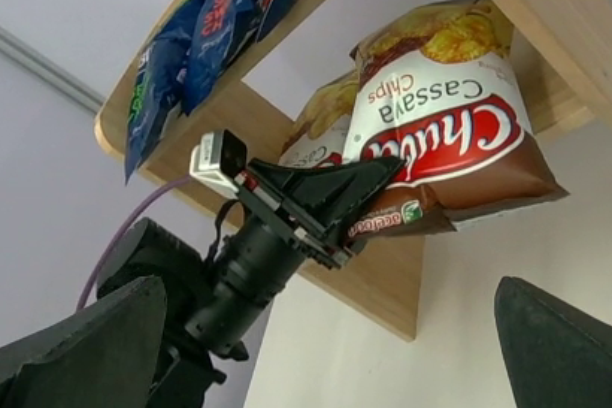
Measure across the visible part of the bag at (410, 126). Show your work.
Physical span: about 13.3 cm
Opposite edges: (347, 145), (519, 94)
Span in pixels = sqrt((519 - 347)^2 + (145 - 94)^2) = 179 px
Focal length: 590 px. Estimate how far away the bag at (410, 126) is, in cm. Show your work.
Depth = focal length * physical span / span in pixels = 590 * 13.3 / 179 = 43.8 cm
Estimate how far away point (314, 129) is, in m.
0.642
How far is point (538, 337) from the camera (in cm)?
11.7
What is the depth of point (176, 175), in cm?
62.3
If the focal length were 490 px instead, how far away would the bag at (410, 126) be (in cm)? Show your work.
Depth = focal length * physical span / span in pixels = 490 * 13.3 / 179 = 36.4 cm
